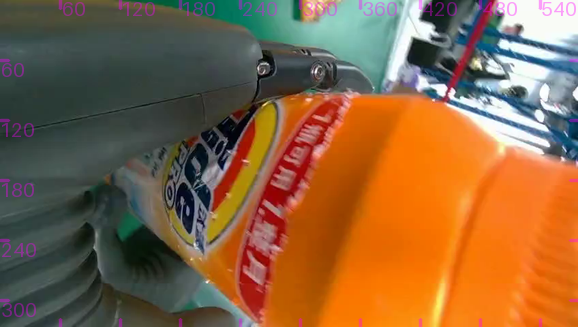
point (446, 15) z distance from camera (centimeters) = 84.6
